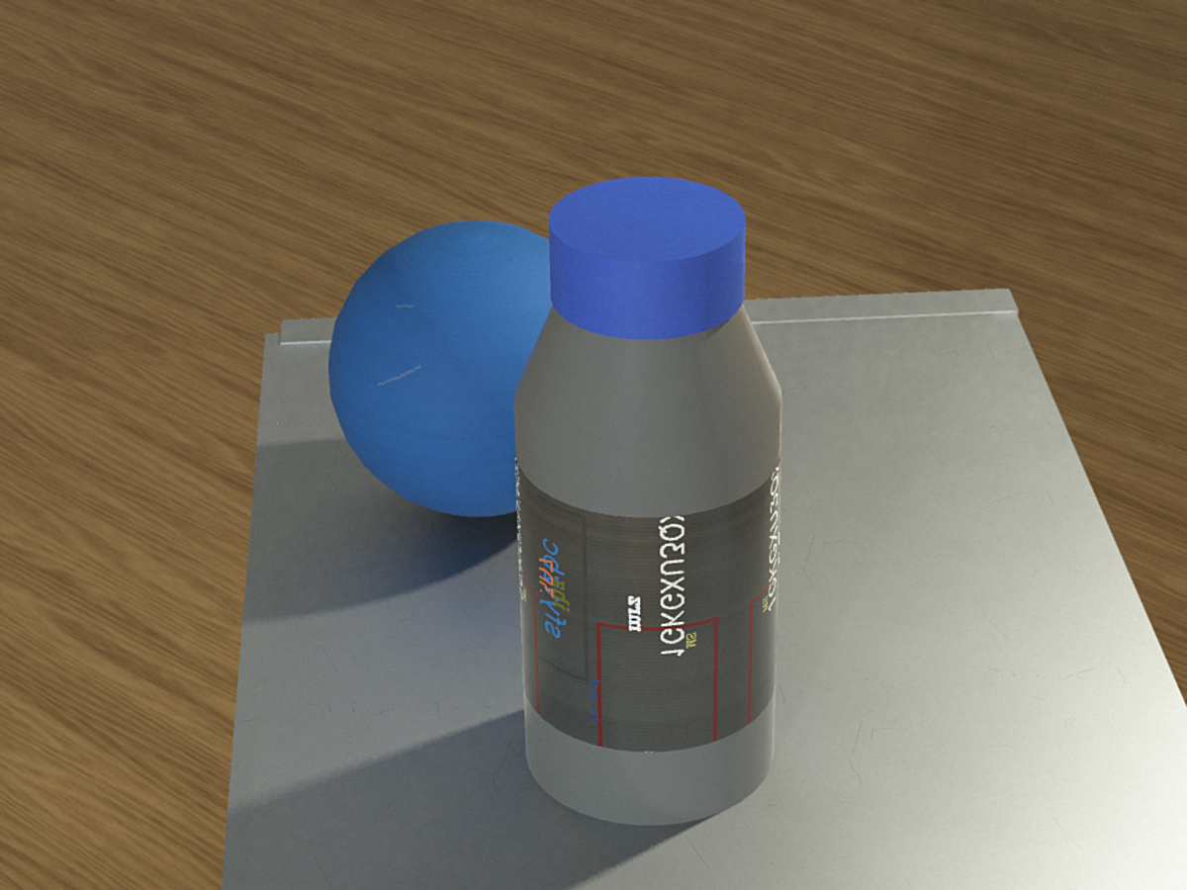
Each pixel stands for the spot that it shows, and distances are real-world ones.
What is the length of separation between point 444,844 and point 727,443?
0.084 m

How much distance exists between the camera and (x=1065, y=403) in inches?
64.28

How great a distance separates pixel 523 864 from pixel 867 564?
10.8cm

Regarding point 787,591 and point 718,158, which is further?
point 718,158

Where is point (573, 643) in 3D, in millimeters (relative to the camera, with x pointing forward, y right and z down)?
(436, -3, 32)

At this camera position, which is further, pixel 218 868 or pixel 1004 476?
pixel 218 868

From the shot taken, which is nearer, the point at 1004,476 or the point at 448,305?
the point at 448,305

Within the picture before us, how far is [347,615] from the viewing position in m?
0.505

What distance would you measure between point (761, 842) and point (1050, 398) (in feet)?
0.528

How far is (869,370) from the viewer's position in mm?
583

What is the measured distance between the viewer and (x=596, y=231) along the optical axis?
0.414 meters

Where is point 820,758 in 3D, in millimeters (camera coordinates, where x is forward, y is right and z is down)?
(465, 39, 53)

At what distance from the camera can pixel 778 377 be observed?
0.581m

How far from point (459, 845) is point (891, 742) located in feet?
0.255

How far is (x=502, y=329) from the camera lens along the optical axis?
50.0 cm

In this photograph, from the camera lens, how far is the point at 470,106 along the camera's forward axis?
203.1 cm

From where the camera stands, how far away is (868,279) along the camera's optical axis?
177.8cm

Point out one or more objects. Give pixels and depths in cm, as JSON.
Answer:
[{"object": "bottle", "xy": [648, 510], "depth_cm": 41.9}]
